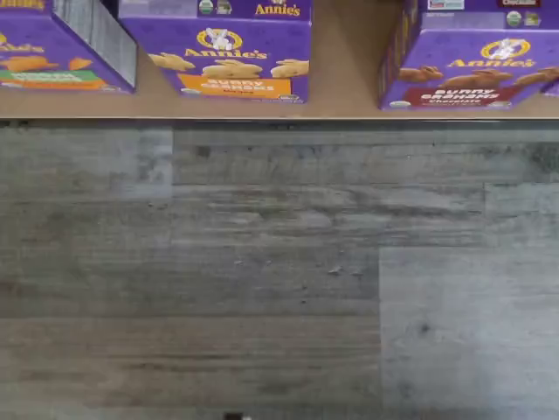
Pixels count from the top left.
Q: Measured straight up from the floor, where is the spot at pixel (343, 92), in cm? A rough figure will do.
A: 7 centimeters
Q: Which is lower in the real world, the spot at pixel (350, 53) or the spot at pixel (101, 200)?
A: the spot at pixel (101, 200)
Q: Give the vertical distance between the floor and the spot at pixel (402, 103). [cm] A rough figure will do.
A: 10 centimeters
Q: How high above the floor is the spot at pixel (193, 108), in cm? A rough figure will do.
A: 7 centimeters
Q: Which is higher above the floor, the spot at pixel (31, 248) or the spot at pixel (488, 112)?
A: the spot at pixel (488, 112)
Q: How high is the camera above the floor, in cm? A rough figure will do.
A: 62 centimeters
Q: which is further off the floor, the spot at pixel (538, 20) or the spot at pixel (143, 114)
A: the spot at pixel (538, 20)
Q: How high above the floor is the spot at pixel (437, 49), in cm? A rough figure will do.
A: 24 centimeters
